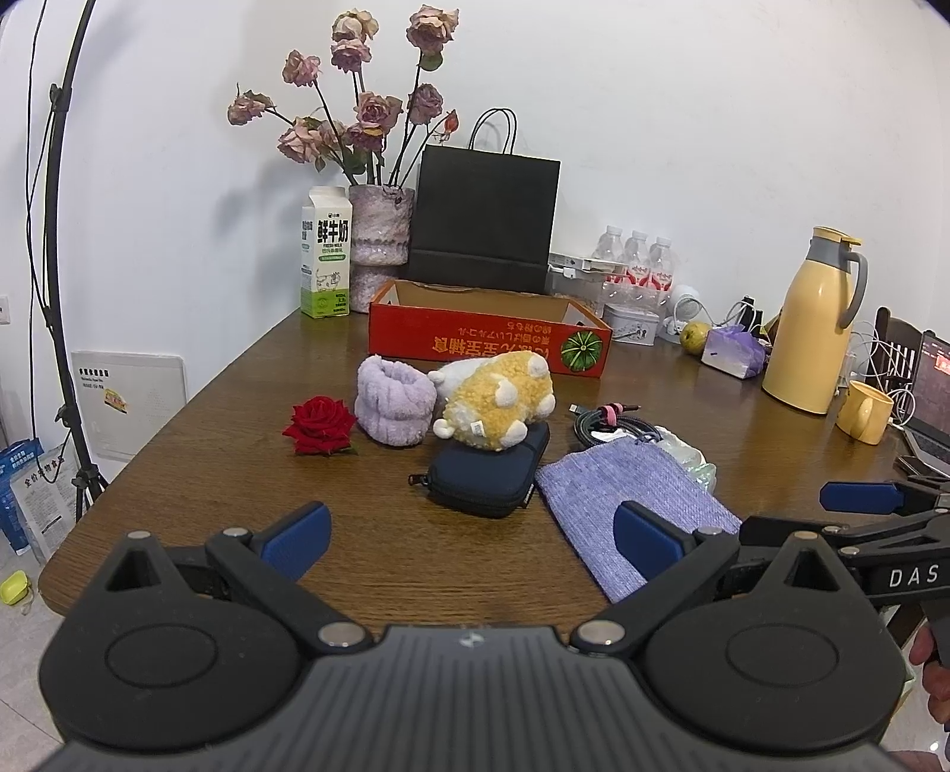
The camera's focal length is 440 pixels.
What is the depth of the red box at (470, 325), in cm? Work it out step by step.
Real size: about 32.2 cm
Edges: (369, 315), (610, 339)
Size in pixels = sqrt((610 - 369)^2 + (339 - 315)^2) = 242 px
Distance from the camera = focal length * real size / size in pixels = 440 * 32.2 / 242 = 58.5 cm
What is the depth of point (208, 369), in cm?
93.0
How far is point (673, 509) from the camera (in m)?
0.260
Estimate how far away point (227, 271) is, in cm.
84.9
